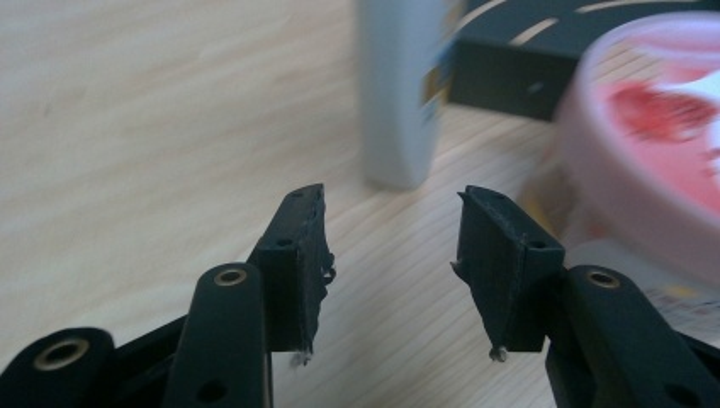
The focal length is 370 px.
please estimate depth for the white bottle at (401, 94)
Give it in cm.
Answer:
about 11.9 centimeters
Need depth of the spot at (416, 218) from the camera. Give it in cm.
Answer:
about 16.8 centimeters
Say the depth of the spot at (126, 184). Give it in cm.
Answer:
about 18.5 centimeters
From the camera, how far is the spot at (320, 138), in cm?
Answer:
about 19.7 centimeters
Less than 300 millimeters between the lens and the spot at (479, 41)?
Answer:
yep
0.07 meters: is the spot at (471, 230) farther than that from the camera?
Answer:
yep
